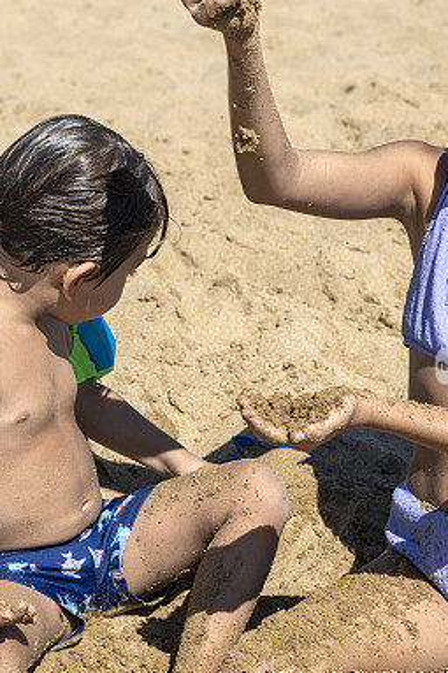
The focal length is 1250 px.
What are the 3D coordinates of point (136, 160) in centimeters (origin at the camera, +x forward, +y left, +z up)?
(248, 17, 35)

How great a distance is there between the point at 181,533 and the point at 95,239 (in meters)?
0.64

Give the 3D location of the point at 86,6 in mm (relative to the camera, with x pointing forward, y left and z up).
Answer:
(6148, 670, 1616)

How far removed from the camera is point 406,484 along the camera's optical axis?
8.65 ft

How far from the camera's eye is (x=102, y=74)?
5105mm

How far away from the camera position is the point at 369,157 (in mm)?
2571

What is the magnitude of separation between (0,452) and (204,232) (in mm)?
1622

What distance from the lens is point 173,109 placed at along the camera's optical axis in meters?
4.68

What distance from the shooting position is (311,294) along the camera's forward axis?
370cm

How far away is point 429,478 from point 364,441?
799mm

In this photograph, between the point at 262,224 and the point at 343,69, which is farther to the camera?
the point at 343,69

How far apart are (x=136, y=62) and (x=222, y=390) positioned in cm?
230

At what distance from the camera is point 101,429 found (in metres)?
2.86

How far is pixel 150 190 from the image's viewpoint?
8.11ft

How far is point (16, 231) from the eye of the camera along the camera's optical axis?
2385 mm

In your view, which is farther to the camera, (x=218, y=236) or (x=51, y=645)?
(x=218, y=236)

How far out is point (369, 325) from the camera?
362 cm

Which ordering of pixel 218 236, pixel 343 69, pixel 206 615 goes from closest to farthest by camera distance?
pixel 206 615 → pixel 218 236 → pixel 343 69

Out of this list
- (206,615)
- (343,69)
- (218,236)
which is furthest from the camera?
(343,69)

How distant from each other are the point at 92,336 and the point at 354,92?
2.42m

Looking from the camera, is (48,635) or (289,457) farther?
(289,457)

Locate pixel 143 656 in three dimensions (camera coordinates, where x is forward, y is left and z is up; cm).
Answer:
(259, 17, -67)

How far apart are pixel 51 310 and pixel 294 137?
7.10 feet
